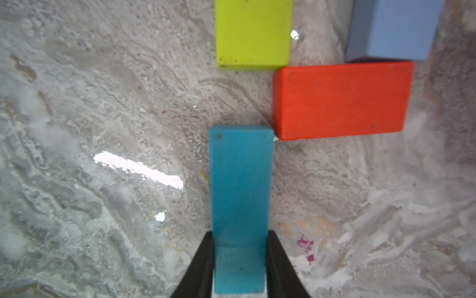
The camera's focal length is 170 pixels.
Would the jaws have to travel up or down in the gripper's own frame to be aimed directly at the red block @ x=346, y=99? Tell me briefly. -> It's up in the gripper's frame.
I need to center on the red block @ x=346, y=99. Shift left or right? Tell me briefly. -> Right, judging by the image.
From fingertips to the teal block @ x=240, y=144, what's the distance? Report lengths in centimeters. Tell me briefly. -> Something like 5.5 centimeters.
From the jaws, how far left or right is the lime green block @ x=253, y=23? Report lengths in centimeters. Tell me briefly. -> About 0.5 centimeters to the right.
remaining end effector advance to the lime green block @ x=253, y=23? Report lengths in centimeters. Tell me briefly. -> Around 1.4 centimeters forward.
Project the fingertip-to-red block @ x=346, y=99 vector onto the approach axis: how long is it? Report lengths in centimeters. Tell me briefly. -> Close to 1.2 centimeters.
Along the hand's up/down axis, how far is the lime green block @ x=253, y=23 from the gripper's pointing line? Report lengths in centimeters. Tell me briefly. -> The lime green block @ x=253, y=23 is 9.8 centimeters up.
